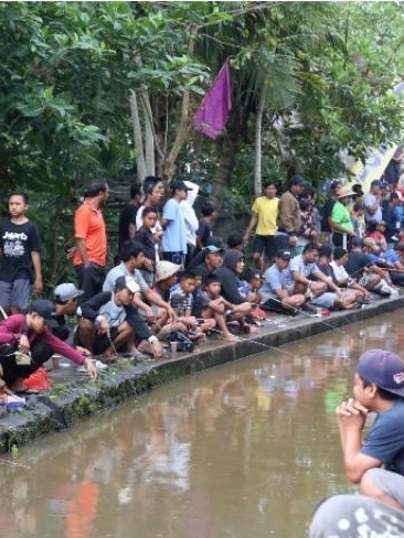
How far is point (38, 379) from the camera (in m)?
10.773
